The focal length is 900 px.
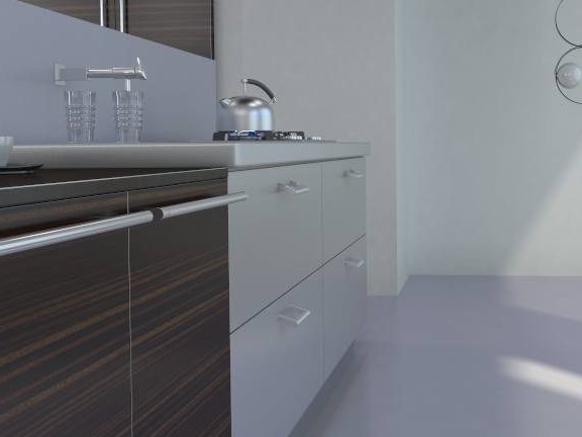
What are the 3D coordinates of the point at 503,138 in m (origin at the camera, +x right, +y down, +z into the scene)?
(1.44, -0.54, 5.95)

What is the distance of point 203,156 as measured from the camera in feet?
6.44

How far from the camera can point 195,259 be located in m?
1.75

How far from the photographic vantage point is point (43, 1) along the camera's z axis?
5.59 metres

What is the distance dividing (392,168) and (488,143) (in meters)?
1.04

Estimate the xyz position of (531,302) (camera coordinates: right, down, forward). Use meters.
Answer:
(1.36, 0.48, 4.98)

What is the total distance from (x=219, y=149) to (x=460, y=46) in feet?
14.2

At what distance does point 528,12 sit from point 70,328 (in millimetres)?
5198

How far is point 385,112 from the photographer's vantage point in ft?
17.2

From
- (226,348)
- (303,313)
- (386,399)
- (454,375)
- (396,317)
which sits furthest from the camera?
(396,317)

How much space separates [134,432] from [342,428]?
1511 millimetres

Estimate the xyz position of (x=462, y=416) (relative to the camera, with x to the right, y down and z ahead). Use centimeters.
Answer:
(57, 65, 296)

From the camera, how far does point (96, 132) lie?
297cm

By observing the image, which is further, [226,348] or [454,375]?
[454,375]

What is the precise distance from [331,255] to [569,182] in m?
3.18

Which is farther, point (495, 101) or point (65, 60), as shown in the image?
point (495, 101)

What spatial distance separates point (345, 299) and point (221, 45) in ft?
7.99

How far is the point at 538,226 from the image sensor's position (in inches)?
234

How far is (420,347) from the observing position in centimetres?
397

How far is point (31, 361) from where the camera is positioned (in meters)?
1.15

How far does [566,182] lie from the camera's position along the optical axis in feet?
19.3

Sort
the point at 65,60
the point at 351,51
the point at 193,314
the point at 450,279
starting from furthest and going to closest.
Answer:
the point at 450,279, the point at 351,51, the point at 65,60, the point at 193,314

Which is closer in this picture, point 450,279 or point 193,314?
point 193,314
